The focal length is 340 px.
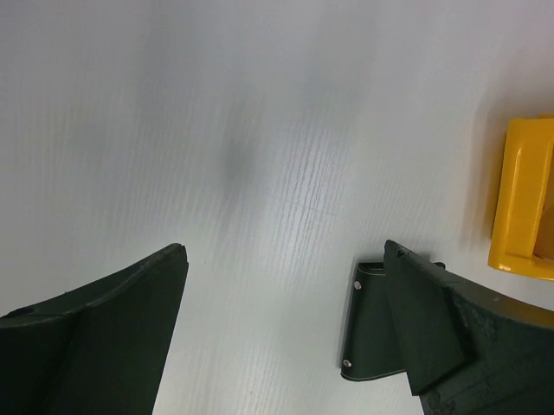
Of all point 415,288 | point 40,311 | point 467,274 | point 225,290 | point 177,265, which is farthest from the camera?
point 467,274

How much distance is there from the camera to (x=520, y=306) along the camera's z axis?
0.08 m

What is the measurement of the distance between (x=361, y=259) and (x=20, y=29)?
10.23 inches

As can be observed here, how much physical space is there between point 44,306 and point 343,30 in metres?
0.22

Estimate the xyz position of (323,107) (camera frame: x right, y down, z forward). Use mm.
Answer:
(28, -68, 228)

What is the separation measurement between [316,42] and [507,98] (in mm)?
168

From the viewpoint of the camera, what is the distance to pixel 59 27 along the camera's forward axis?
0.18 metres

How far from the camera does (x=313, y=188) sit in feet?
0.80

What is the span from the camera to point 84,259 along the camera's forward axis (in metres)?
0.21

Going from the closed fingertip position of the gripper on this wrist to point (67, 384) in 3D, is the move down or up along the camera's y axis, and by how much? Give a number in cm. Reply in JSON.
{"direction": "down", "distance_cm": 1.7}

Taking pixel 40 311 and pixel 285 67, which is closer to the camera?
pixel 40 311

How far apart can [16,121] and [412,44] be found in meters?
0.25

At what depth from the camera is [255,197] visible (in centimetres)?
23.3

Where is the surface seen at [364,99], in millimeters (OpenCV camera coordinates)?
(58, -75, 235)

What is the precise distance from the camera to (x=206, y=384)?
0.27 m

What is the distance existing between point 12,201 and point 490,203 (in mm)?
352

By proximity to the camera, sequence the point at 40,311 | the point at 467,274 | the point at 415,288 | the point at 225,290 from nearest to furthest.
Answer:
the point at 40,311
the point at 415,288
the point at 225,290
the point at 467,274

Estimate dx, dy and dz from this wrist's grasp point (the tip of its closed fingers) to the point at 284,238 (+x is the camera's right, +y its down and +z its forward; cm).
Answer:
(0.1, 0.3, 9.9)

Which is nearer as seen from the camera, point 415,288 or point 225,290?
point 415,288

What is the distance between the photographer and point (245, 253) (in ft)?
0.80

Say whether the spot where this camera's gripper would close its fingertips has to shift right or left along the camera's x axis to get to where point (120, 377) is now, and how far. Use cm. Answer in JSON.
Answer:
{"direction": "left", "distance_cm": 4.4}

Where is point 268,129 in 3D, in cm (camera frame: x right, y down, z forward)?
(-0.8, -5.2, 22.2)

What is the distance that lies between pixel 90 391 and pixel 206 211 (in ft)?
0.51

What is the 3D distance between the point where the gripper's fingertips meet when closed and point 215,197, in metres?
0.09

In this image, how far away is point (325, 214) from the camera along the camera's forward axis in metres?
0.25

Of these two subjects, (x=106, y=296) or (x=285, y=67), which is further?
(x=285, y=67)

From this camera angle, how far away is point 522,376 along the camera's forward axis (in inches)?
2.42
